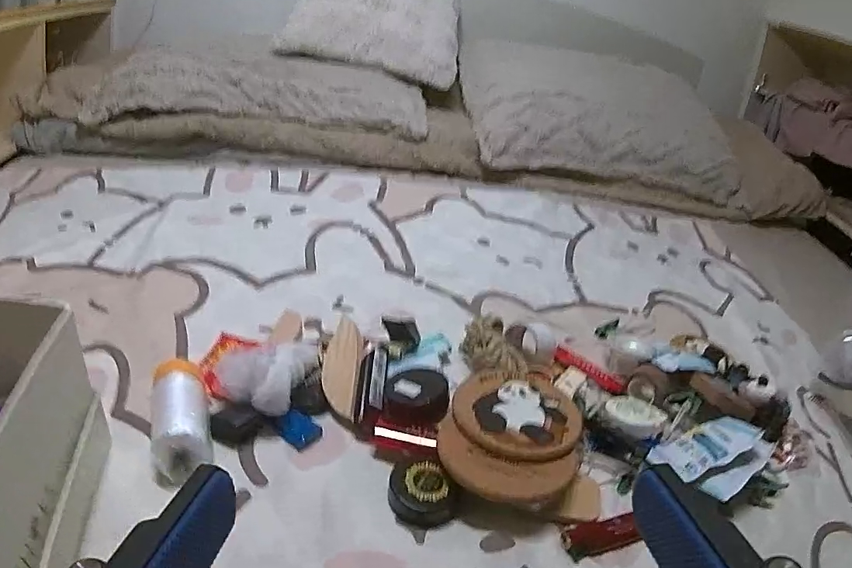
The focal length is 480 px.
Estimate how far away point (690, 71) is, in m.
1.173
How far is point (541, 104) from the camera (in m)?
0.865
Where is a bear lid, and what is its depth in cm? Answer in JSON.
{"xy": [509, 424], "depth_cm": 32.3}
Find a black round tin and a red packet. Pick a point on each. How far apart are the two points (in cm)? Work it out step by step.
Black round tin: pixel (423, 492), depth ≈ 29.5 cm
Red packet: pixel (599, 533), depth ≈ 29.0 cm
Offset in the image plane ≈ 12.4 cm
Depth offset = 29.5 − 29.0 = 0.5 cm
Total distance = √(offset in the image plane² + depth offset²) = √(12.4² + 0.5²) = 12.4 cm
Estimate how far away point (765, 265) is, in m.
0.769
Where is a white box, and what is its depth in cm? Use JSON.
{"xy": [40, 420], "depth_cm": 19.0}
